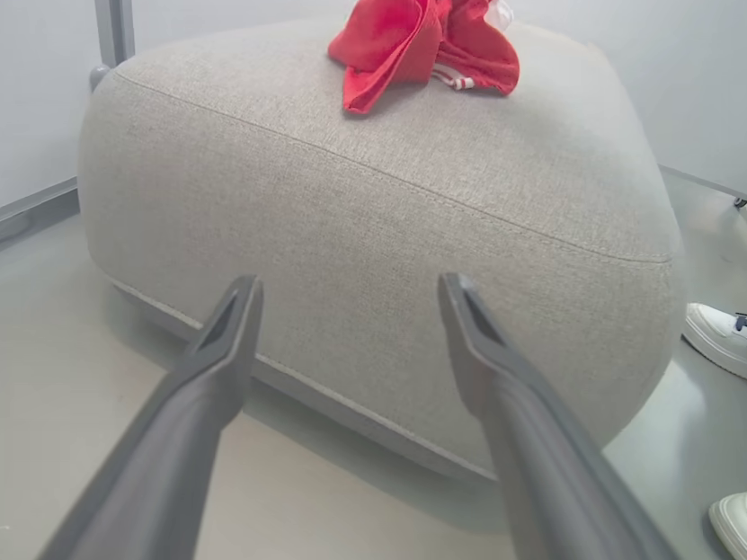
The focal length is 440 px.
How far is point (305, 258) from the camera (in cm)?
34.5
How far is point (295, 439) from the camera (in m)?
0.496
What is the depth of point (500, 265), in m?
0.298
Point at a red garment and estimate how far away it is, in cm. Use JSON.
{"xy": [415, 35], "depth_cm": 33.4}
